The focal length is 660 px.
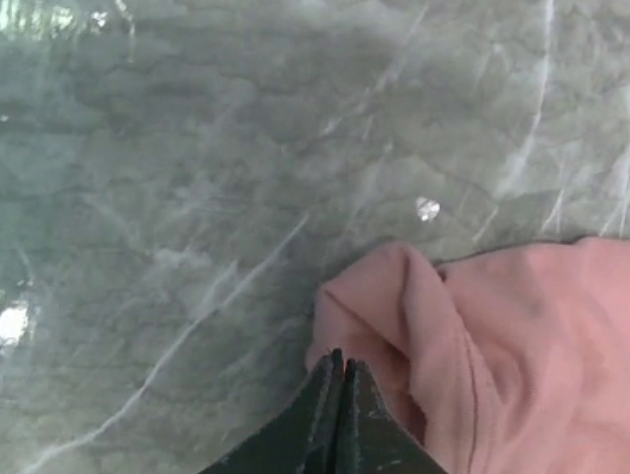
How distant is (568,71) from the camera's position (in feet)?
0.601

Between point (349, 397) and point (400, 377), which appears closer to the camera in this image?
point (349, 397)

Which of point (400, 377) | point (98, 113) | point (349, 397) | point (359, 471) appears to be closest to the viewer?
point (359, 471)

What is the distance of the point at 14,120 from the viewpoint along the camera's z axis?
0.153 metres

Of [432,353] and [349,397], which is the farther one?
[432,353]

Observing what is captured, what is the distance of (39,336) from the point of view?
0.536 ft

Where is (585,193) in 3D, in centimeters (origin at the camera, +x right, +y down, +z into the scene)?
(8.1, -1.3, 19.3)

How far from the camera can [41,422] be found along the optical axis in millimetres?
168

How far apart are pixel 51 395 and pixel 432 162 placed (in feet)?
0.377

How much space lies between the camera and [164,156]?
16.2cm

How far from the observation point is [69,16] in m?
0.151

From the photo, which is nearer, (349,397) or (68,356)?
(349,397)

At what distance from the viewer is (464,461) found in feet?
0.557

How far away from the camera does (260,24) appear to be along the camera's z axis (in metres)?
0.161

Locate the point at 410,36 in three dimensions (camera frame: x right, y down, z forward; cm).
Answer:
(2.4, -5.0, 17.0)

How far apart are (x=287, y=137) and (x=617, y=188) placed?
103 millimetres

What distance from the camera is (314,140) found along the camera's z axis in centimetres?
17.0

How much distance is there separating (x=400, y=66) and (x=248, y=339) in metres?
0.081

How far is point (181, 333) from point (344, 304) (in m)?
0.043

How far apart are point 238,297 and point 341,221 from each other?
0.110 feet

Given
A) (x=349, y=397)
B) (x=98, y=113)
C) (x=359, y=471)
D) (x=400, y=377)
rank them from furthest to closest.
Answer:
(x=400, y=377)
(x=98, y=113)
(x=349, y=397)
(x=359, y=471)

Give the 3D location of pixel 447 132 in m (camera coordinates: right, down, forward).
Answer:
(0.036, -0.028, 0.178)

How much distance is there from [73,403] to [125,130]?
0.228 ft
